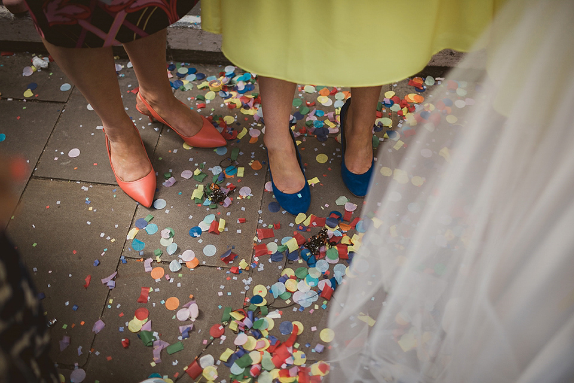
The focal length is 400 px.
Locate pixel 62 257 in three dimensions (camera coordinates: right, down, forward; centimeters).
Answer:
(-74, 21, 132)

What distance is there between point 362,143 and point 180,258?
72 centimetres

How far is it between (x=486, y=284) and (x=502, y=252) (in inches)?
2.5

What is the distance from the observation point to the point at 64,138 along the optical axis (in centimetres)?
161

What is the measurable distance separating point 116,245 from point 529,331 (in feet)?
3.90

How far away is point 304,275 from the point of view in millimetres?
1266

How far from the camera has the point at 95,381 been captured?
1106mm

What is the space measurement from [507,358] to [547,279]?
18 cm

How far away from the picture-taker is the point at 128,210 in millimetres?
1421

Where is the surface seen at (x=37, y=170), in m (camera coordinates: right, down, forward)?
(-0.94, -0.08, 1.52)

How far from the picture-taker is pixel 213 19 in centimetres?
107

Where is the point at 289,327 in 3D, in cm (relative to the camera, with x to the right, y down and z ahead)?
(1, 40, 118)

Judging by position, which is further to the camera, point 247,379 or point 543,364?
point 247,379

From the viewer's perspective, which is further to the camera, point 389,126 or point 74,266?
point 389,126

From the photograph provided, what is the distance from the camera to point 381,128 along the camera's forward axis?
5.30ft

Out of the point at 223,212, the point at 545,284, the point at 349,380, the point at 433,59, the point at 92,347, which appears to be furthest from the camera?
the point at 433,59

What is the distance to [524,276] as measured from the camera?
63 centimetres

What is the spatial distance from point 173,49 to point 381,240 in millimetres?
1343

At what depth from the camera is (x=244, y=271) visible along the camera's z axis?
4.22 feet

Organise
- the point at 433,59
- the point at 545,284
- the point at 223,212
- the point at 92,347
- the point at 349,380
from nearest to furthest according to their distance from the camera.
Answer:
1. the point at 545,284
2. the point at 349,380
3. the point at 92,347
4. the point at 223,212
5. the point at 433,59

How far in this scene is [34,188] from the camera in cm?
148

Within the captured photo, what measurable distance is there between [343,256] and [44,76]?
1539mm
